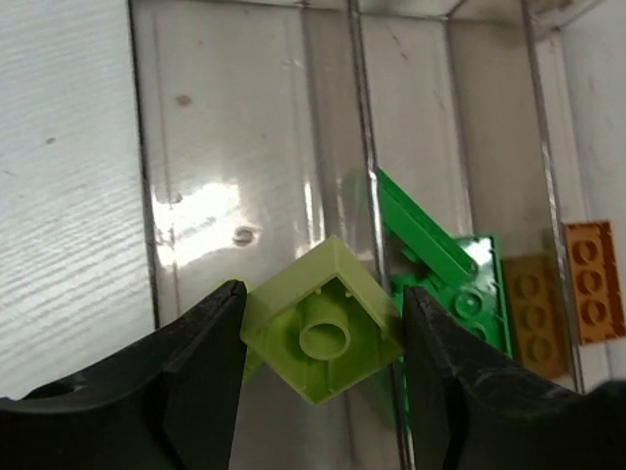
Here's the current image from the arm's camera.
The distance from the camera to the spot at (97, 409) is 6 centimetres.
The distance between the lens and the spot at (598, 47) is 28 centimetres.
Between the spot at (596, 38) and the spot at (73, 15), the one lying at greater depth is the spot at (596, 38).
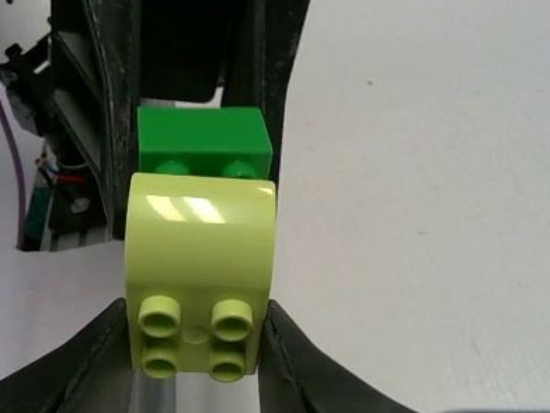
The distance from the camera to the spot at (403, 58) is 60 centimetres.
The distance between the lens and the spot at (341, 291) is 42 centimetres.
Between the spot at (502, 16) and the spot at (324, 235), the one lying at greater depth is the spot at (502, 16).
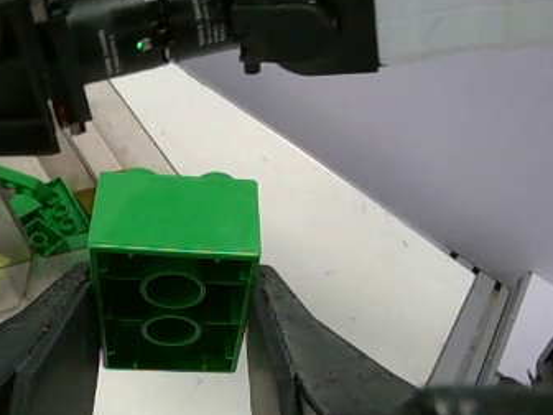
The distance from the camera to the spot at (71, 160) is 55 centimetres.
The distance between the lens and the spot at (432, 214) is 82 centimetres.
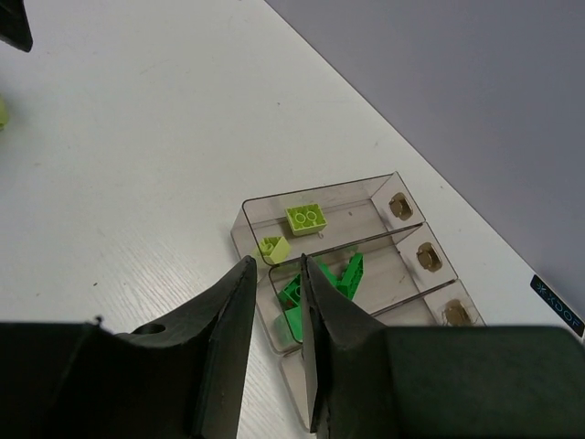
The distance from the camera to the spot at (66, 306) is 33 centimetres.
The distance between the lens and the spot at (15, 91) is 41 centimetres.
